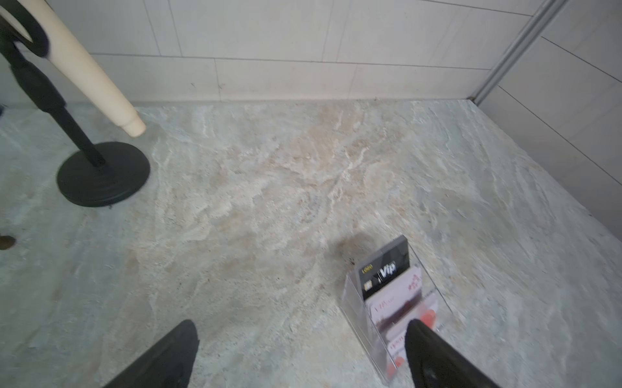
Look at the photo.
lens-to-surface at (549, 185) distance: 49 centimeters
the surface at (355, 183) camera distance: 40 centimeters
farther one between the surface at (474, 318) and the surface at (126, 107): the surface at (474, 318)
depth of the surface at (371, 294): 25 centimeters
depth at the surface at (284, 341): 25 centimeters
